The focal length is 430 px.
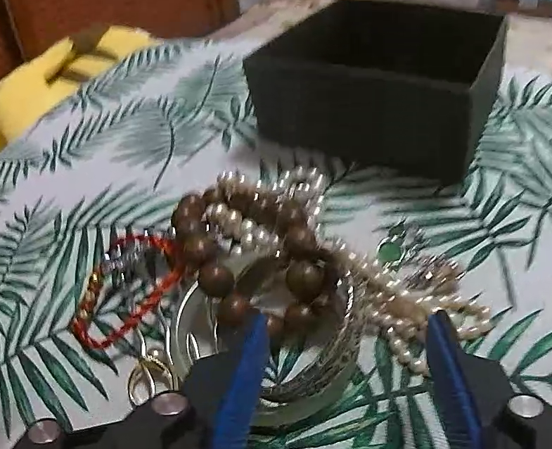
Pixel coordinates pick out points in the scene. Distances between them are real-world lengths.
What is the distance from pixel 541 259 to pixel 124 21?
1.135 meters

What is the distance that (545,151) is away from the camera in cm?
21.5

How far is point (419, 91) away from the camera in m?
0.183

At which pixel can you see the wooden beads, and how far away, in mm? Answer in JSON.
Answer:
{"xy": [245, 283], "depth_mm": 169}

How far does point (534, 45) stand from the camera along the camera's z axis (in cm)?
95.4

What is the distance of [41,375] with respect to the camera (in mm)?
172

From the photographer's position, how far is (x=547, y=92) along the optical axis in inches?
10.15

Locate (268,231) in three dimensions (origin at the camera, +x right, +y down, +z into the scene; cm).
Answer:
(-0.3, 0.3, 18.5)

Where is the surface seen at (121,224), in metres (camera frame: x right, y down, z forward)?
(-0.089, 0.001, 0.239)

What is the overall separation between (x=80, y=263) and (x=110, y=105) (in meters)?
0.194

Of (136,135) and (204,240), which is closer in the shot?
(204,240)

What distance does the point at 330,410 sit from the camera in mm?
143

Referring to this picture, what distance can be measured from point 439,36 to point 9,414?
0.344 metres

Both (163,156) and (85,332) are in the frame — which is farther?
(163,156)

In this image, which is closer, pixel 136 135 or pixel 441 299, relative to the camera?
pixel 441 299

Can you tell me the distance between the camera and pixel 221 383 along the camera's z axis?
9.0 centimetres

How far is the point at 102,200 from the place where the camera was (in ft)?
0.854

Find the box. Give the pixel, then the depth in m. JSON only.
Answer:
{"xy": [377, 86], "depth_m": 0.193}

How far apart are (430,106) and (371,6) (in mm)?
146

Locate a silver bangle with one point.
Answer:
(322, 374)
